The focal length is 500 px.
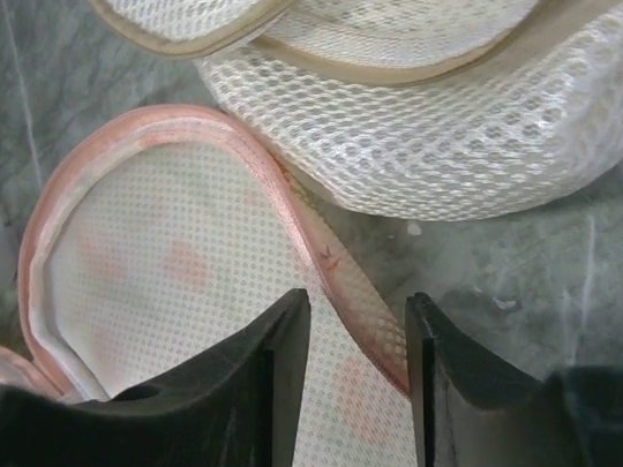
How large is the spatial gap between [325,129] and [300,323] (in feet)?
0.17

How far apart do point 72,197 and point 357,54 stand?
12.8 cm

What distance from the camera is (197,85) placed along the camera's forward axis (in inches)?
7.52

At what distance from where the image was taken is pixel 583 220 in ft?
0.42

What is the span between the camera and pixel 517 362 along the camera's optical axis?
143 mm

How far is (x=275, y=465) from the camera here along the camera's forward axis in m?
0.10

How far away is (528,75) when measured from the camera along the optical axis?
92 mm

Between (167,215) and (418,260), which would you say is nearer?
(418,260)

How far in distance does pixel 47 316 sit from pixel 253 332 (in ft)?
0.51

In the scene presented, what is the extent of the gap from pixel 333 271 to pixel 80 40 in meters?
0.15

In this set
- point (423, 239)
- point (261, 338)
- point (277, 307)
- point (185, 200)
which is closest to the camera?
point (261, 338)

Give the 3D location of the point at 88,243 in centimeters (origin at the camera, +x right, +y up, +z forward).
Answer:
(-8.6, -0.4, 20.8)

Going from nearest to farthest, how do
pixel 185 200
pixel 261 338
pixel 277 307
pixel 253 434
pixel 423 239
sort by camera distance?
1. pixel 253 434
2. pixel 261 338
3. pixel 277 307
4. pixel 423 239
5. pixel 185 200

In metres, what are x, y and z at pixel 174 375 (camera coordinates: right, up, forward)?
(-0.023, -0.024, 0.088)

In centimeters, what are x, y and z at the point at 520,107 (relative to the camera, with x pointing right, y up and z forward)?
(4.1, 2.5, 9.4)

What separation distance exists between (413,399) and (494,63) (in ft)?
0.25

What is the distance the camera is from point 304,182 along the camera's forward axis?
14.8 centimetres

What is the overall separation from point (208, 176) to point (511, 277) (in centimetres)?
10.5

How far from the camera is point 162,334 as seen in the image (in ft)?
0.65

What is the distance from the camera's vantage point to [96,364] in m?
0.22

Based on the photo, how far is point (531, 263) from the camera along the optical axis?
0.14 metres

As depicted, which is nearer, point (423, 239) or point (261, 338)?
point (261, 338)

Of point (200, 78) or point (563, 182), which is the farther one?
point (200, 78)
